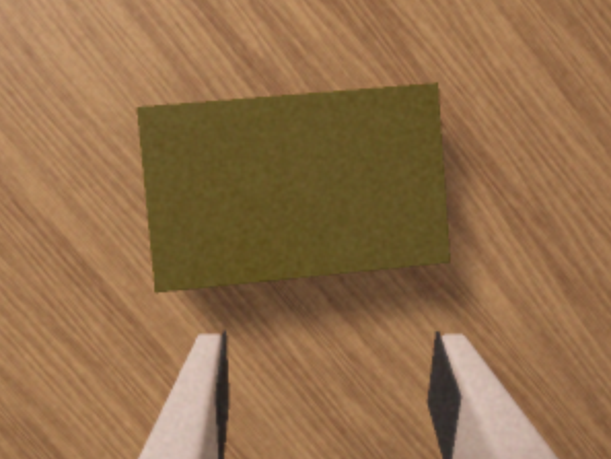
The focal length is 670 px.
1. Determine the distance from pixel [13, 311] to the block seen at [295, 186]. Give it in meters.
0.113
2. Estimate how far from the lens the block seen at [295, 186] is. Give it in meters.
0.206
3. does pixel [13, 311] exceed 0.48 metres in distance from the camera
(yes/no)
No
4. What's the distance to pixel [525, 200] from the camera position? Give it in meters.
0.255
5. Hey, which is nearer the camera, pixel [558, 400] or pixel [155, 71]?
pixel [155, 71]
6. how far is it pixel [77, 441] to pixel [408, 455]
Give it in meters.
0.124
7. how far away is pixel [558, 400] from pixel [48, 289]
Give it in meters.
0.197
8. How much distance separates the camera from pixel [48, 289]? Give it in meters.
0.235
